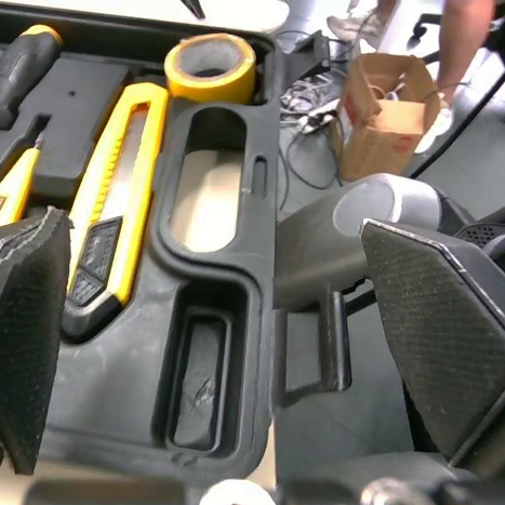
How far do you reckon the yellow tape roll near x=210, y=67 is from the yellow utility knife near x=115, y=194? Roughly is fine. roughly 0.10 m
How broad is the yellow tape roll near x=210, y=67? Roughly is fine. roughly 0.05 m
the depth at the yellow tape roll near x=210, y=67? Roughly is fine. roughly 0.23 m
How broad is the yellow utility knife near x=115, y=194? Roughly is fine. roughly 0.03 m
